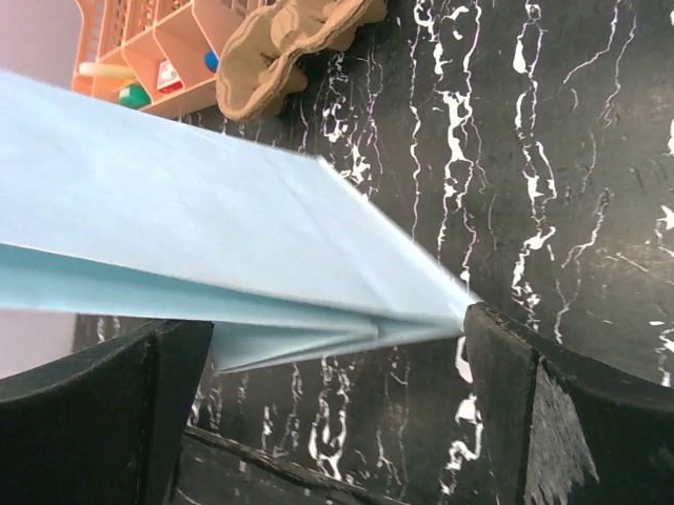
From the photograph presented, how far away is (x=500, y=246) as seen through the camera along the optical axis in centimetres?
32.4

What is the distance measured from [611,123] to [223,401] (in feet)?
1.471

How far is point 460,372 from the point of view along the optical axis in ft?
1.083

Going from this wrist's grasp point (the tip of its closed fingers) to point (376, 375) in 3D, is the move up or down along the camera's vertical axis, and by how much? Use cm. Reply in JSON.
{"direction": "down", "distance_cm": 8.3}

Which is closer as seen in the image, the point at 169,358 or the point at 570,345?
the point at 169,358

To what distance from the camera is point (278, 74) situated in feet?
1.438

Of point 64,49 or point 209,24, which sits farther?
point 64,49

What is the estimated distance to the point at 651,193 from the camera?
26.6cm

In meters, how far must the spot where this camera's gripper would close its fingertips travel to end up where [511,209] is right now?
0.220

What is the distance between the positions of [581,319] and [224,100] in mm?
402

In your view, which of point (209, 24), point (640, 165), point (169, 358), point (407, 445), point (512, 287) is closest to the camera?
point (169, 358)

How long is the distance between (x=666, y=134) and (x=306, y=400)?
13.71 inches

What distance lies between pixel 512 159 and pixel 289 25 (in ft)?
0.829

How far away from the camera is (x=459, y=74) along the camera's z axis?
36.7 cm

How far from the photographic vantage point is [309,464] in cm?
41.3

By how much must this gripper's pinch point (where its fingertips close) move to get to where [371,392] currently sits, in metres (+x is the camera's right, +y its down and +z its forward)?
(0.030, 0.098, 0.230)

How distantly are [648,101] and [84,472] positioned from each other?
33.4 cm

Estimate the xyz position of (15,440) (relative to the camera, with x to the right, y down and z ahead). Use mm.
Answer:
(-45, 27, 66)

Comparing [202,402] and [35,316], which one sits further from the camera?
[35,316]

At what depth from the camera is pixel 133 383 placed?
100mm

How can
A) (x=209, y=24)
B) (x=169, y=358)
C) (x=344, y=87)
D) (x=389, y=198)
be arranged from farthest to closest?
(x=209, y=24), (x=344, y=87), (x=389, y=198), (x=169, y=358)

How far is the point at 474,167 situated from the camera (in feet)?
1.137

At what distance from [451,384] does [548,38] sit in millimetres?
262

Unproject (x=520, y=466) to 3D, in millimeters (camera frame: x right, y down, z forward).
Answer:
(41, 47, 98)

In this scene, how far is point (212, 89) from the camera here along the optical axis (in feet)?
1.841

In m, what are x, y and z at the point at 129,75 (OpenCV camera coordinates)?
(-0.279, -0.238, 0.626)

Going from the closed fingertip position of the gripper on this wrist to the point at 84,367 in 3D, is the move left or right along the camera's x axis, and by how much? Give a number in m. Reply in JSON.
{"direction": "left", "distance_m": 0.048}
